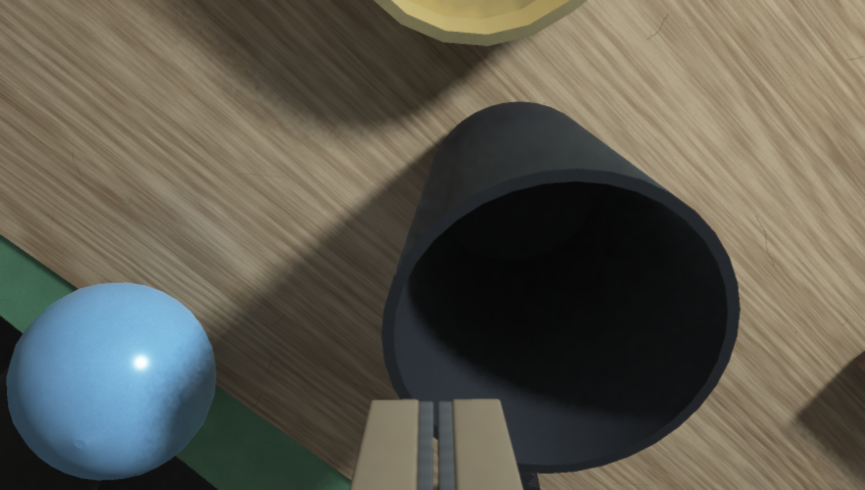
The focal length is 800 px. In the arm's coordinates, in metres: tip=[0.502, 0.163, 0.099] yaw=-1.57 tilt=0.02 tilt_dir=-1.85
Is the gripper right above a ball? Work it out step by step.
Ball: at (111, 381)
Going straight down, the gripper lands at: (422, 105)
Offset right in the picture ≈ -0.097 m
Offset up in the picture ≈ -0.068 m
Picture right, in the arm's axes = (cos(yaw), sin(yaw)) = (cos(-1.57), sin(-1.57)) = (0.001, -1.000)
Picture up, in the arm's axes = (-sin(yaw), cos(yaw)) = (1.000, 0.001)
Move = offset right × picture right + offset up × picture up = -0.097 × (0.001, -1.000) + (-0.068) × (1.000, 0.001) = (-0.068, 0.097) m
Target = tip + move = (0.502, 0.163) + (-0.068, 0.097) = (0.434, 0.260) m
Distance to move = √((-0.068)² + 0.097²) = 0.118 m
Lined up (within 0.02 m)? 0.118 ≥ 0.02, so no
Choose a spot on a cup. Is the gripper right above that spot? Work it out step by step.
Cup: at (558, 292)
Going straight down, the gripper lands at: (422, 105)
Offset right in the picture ≈ 0.045 m
Offset up in the picture ≈ -0.058 m
Picture right, in the arm's axes = (cos(yaw), sin(yaw)) = (cos(-1.57), sin(-1.57)) = (0.001, -1.000)
Picture up, in the arm's axes = (-sin(yaw), cos(yaw)) = (1.000, 0.001)
Move = offset right × picture right + offset up × picture up = 0.045 × (0.001, -1.000) + (-0.058) × (1.000, 0.001) = (-0.058, -0.045) m
Target = tip + move = (0.502, 0.163) + (-0.058, -0.045) = (0.444, 0.118) m
Distance to move = √((-0.058)² + (-0.045)²) = 0.073 m
Lined up (within 0.02 m)? 0.073 ≥ 0.02, so no
